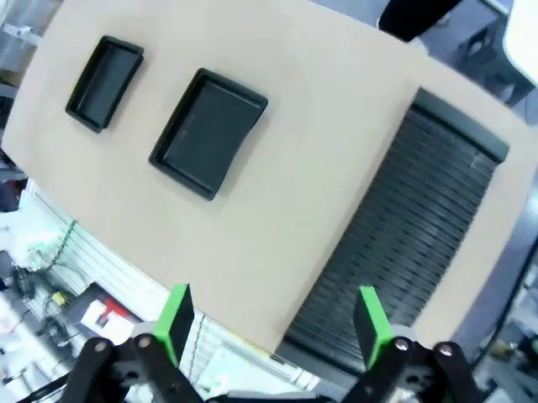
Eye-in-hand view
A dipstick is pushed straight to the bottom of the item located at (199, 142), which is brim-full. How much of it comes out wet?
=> 30 millimetres
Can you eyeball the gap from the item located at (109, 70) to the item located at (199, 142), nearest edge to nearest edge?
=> 128 millimetres
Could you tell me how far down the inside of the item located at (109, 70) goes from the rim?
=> 25 millimetres
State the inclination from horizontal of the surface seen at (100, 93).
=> 1°
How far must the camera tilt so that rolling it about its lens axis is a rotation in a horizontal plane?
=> 11°
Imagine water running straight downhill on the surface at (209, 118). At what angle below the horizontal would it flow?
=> 1°
